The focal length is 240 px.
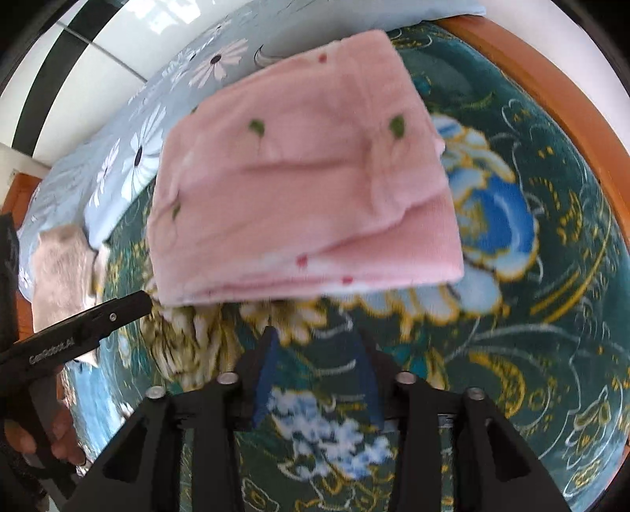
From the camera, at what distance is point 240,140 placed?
15.8 centimetres

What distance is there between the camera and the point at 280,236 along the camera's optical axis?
0.492ft

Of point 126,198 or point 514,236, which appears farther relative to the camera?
point 126,198

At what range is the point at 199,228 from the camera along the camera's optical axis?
0.178m

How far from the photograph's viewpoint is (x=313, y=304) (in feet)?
0.659

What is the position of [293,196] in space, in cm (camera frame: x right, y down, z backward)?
(-1.3, -4.6, -15.0)

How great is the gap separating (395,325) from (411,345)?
0.020 meters

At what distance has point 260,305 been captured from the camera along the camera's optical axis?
224 millimetres

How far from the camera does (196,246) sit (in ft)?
0.588

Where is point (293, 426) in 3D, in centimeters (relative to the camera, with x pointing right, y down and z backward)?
(-1.8, 14.1, -18.5)

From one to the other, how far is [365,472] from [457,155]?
0.282 metres

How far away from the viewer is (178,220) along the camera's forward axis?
189 mm

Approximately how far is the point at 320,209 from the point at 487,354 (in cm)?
15.6

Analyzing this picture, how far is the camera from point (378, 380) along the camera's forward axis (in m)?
0.078

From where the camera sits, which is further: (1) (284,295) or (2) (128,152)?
(2) (128,152)

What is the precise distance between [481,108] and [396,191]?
0.577ft

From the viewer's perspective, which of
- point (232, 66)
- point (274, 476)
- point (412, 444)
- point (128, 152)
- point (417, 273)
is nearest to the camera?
point (412, 444)

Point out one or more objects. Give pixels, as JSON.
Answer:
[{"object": "beige garment", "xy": [59, 272]}]
